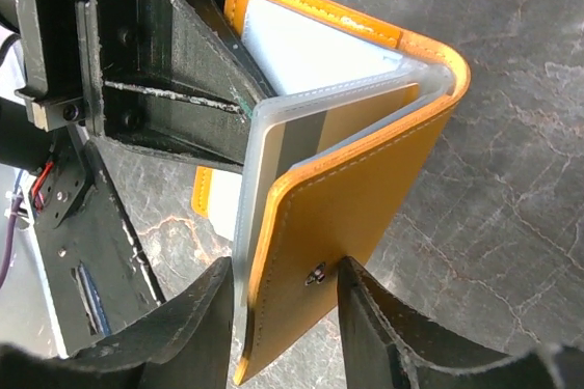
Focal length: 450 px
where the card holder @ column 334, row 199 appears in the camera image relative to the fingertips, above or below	Above
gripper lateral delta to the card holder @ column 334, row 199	Right: 1.2 cm
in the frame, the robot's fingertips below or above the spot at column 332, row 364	Above
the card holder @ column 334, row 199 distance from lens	11.1 cm
